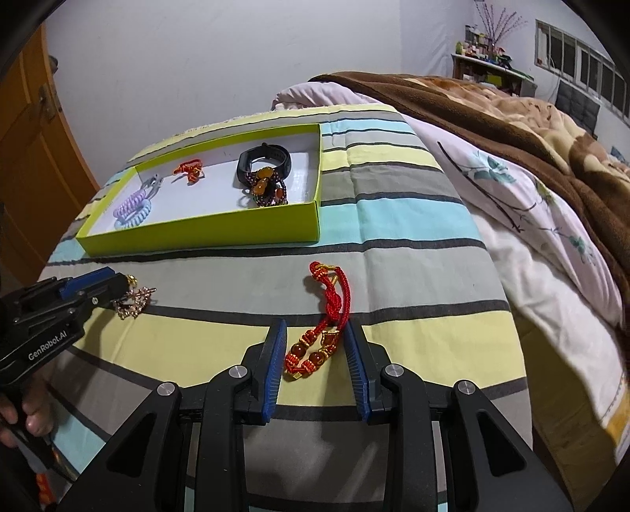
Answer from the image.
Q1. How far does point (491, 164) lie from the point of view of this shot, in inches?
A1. 11.7 inches

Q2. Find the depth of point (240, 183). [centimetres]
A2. 22.8 centimetres

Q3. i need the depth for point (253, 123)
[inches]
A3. 14.4 inches

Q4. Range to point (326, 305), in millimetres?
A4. 136 millimetres

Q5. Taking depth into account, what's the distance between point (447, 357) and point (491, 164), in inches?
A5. 14.4 inches

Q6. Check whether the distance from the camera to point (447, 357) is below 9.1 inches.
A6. Yes

